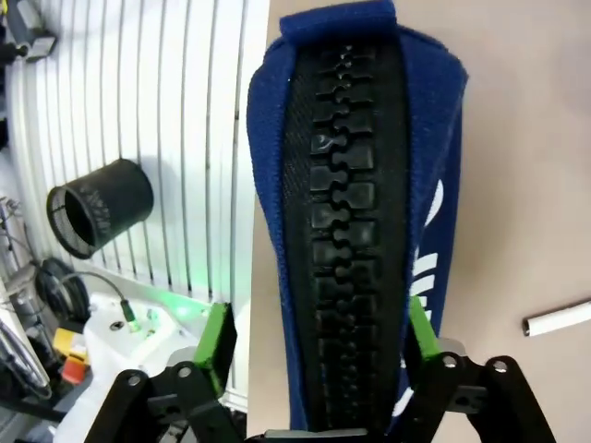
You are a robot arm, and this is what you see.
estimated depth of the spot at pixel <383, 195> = 6.7 cm
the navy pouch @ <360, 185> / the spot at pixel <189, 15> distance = 30.3 cm
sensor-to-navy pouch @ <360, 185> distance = 6.8 cm
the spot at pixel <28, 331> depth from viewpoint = 48.7 cm
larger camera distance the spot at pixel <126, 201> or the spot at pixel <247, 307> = the spot at pixel <247, 307>
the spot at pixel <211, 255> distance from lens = 37.2 cm
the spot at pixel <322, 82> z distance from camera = 6.9 cm
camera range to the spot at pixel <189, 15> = 26.7 cm
